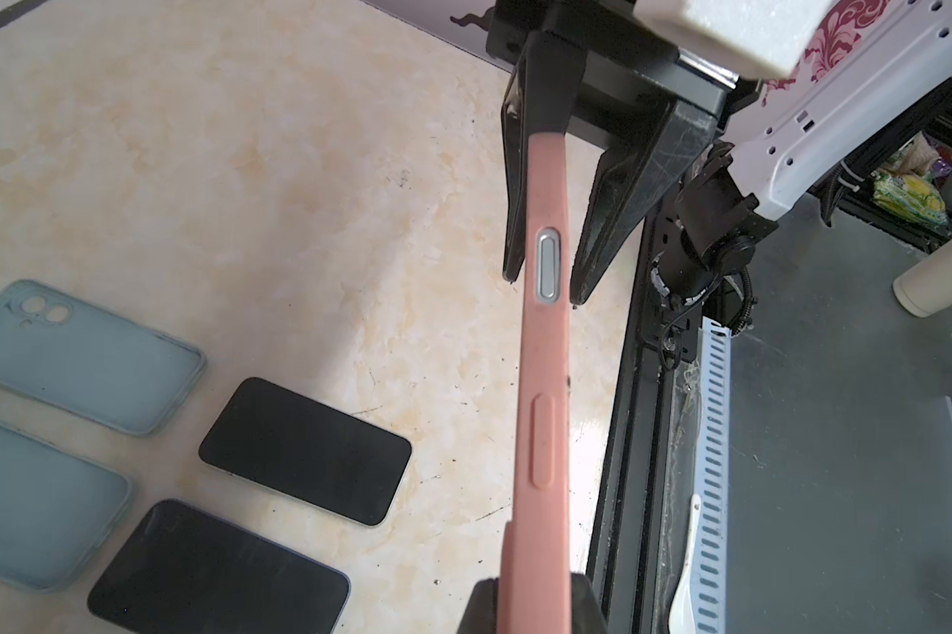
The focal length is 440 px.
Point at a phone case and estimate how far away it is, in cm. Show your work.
Pixel: (44, 342)
Edge pixels: (54, 405), (94, 306)
Apparent span = √((94 − 54)² + (405 − 306)²) = 107 px
Actual span ≈ 7.7 cm
Distance = focal length × actual span / apparent span = 440 × 7.7 / 107 = 31.7 cm
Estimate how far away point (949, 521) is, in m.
0.51
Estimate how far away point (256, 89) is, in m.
0.50
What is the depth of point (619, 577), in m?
0.38
